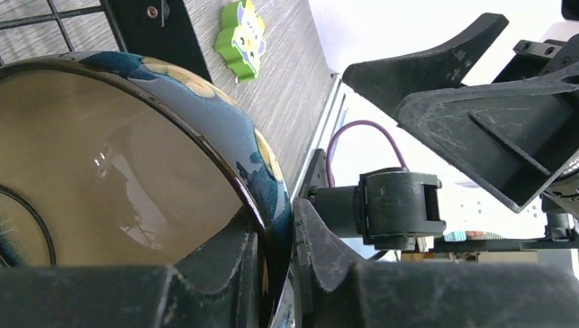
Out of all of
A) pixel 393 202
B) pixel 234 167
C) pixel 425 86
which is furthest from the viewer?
pixel 393 202

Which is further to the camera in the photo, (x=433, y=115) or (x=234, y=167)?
(x=433, y=115)

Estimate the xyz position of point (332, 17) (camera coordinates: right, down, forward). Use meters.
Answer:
(0.069, -0.236, 0.624)

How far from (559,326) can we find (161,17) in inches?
7.68

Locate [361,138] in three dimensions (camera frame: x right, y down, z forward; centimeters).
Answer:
(14.3, -5.1, 77.6)

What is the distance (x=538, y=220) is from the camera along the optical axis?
49.0 centimetres

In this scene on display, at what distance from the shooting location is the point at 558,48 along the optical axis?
23.3 cm

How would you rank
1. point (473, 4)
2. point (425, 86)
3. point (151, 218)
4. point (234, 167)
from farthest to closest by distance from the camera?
point (473, 4), point (425, 86), point (151, 218), point (234, 167)

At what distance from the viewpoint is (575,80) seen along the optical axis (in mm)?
181

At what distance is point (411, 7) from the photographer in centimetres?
58.9

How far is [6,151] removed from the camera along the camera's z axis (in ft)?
0.443

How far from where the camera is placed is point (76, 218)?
0.525ft

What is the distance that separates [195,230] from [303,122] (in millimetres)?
366

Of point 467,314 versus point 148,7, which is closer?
point 467,314

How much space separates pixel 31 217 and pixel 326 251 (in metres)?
0.129

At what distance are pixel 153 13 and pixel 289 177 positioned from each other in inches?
11.58

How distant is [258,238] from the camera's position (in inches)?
4.10

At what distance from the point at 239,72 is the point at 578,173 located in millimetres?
272

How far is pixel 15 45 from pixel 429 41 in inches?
22.76

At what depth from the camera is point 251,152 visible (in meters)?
0.111

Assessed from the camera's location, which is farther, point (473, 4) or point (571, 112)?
point (473, 4)

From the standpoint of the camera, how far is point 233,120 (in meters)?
0.114

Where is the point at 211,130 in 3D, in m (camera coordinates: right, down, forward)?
(-0.021, -0.009, 0.103)
